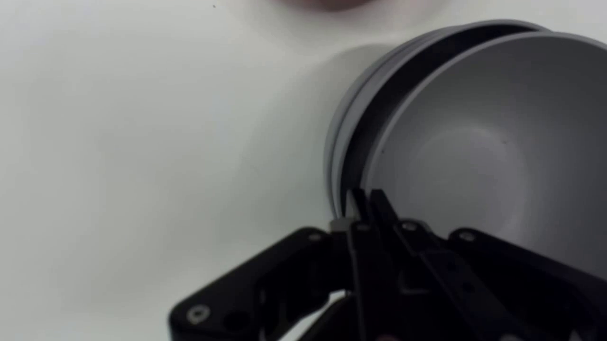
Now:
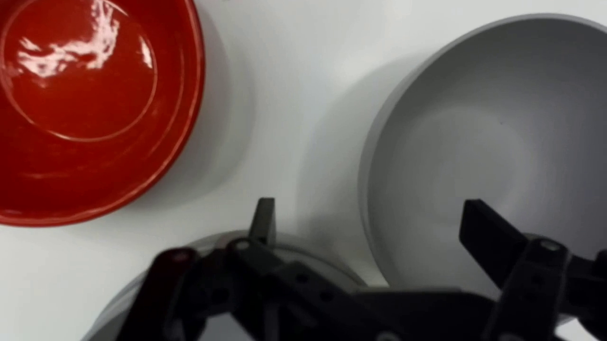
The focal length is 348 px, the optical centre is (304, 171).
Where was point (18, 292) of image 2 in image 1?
[228, 79]
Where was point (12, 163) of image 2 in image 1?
out of view
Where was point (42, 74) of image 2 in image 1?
out of view
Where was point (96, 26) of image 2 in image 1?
out of view
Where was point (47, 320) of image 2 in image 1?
[243, 113]
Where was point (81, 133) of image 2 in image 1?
out of view
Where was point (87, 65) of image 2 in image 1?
out of view
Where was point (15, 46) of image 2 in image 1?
out of view
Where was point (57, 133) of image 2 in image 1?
out of view
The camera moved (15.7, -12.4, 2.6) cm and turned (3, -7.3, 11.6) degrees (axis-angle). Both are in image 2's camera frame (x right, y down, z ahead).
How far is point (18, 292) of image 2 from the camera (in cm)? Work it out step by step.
Match in image 1: (228, 79)
Lens distortion: small
Without the rotation = (228, 79) rotated by (-3, 7.3, -11.6) degrees = (259, 112)
Parallax in x = 259 − 18 = 241 px
Pixels from centre = 259 − 304 = -45 px
Depth = (focal length × move right − pixels from centre × move ahead) ÷ parallax = (348 × 15.7 − (-45) × 2.6) ÷ 241 = (5463.6 − (-117)) ÷ 241 = 5580.6 ÷ 241 = 23.2 cm
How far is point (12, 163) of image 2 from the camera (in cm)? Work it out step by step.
Match in image 1: out of view, so can't triangulate
Depth ≈ 19.6 cm
